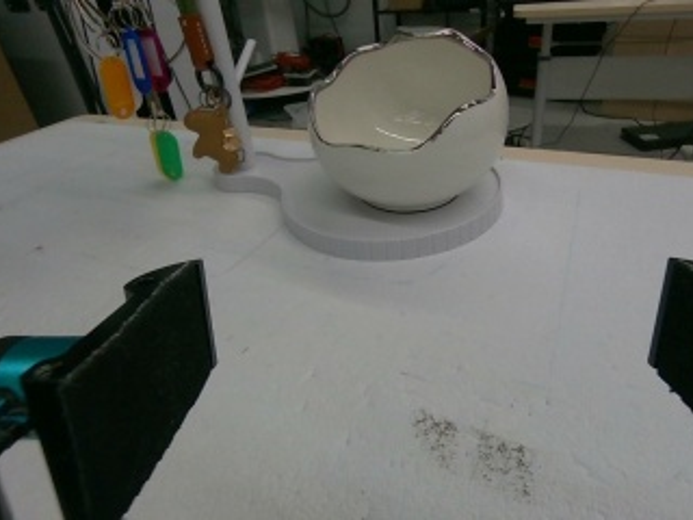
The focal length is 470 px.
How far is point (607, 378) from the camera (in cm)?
21.2
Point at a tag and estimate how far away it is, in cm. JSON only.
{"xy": [163, 139], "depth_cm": 41.5}
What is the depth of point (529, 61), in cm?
259.4
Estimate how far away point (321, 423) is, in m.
0.204
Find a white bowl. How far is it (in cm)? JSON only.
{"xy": [408, 120], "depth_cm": 36.3}
